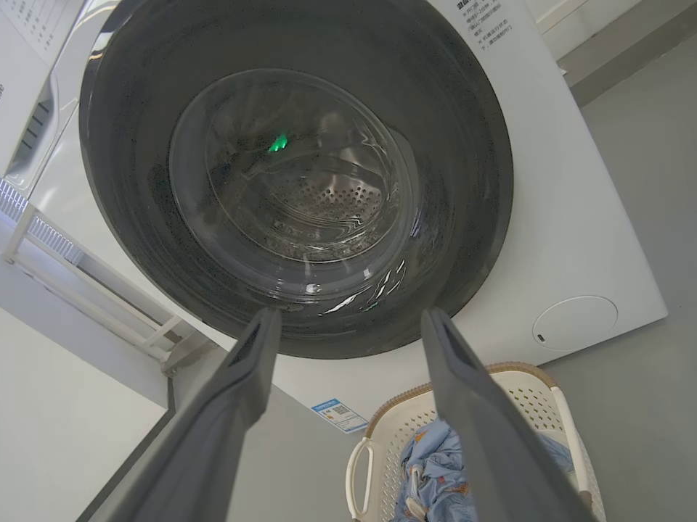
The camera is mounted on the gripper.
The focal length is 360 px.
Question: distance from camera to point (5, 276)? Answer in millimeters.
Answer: 1304

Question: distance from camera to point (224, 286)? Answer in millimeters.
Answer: 474

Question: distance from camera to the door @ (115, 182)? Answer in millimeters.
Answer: 379

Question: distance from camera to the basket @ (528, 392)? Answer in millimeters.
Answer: 425

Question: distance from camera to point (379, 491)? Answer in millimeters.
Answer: 457

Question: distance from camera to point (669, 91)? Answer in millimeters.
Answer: 731

